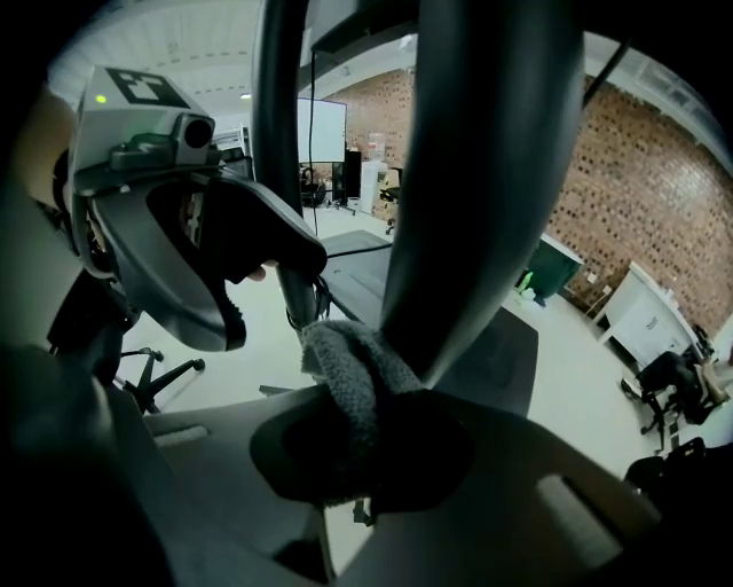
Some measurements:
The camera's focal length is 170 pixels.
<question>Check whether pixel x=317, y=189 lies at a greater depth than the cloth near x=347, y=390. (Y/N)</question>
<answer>Y.</answer>
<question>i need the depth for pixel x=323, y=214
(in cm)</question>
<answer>274.3 cm.</answer>
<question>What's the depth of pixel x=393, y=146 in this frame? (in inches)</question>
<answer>85.1 in.</answer>
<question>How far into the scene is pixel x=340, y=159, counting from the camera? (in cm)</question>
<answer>226.8 cm.</answer>
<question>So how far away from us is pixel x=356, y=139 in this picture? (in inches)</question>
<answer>98.2 in.</answer>
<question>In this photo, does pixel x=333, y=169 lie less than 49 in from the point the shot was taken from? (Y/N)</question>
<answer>N.</answer>
